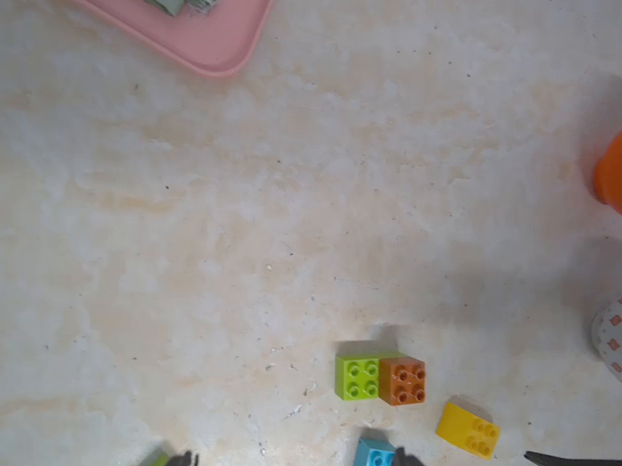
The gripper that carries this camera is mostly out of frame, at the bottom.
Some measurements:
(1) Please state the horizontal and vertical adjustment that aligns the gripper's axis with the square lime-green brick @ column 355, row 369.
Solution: Shift 0.061 m to the right and 0.110 m down.
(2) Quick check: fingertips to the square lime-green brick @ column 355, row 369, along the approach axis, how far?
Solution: 0.156 m more.
